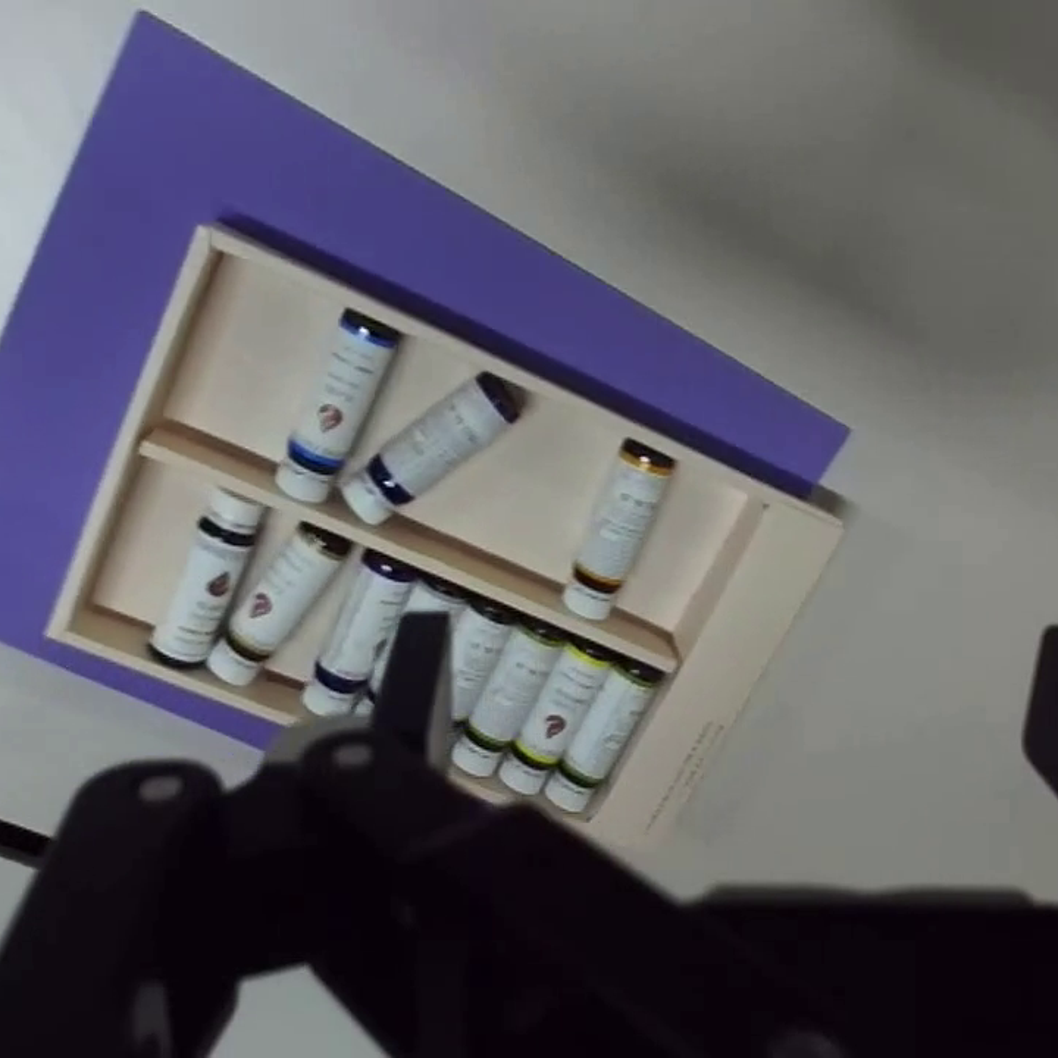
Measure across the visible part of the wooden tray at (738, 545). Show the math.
True span ≈ 28.8 cm
Edges: (122, 427), (752, 683)
Span in pixels = sqrt((752 - 122)^2 + (683 - 427)^2) = 680 px
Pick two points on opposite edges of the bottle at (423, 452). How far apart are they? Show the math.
True span ≈ 8.2 cm
Edges: (351, 509), (510, 386)
Span in pixels = sqrt((510 - 351)^2 + (509 - 386)^2) = 201 px
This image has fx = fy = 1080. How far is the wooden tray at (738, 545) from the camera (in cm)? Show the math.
Distance = focal length * true span / span in pixels = 1080 * 28.8 / 680 = 45.7 cm
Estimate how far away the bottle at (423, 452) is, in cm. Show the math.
Distance = focal length * true span / span in pixels = 1080 * 8.2 / 201 = 44.1 cm
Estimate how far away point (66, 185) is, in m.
0.41
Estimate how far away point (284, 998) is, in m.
0.55
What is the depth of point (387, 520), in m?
0.46
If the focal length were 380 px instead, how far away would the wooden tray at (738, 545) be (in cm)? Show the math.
Distance = focal length * true span / span in pixels = 380 * 28.8 / 680 = 16.1 cm
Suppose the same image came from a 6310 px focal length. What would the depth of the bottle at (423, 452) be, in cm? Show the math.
Distance = focal length * true span / span in pixels = 6310 * 8.2 / 201 = 257.4 cm
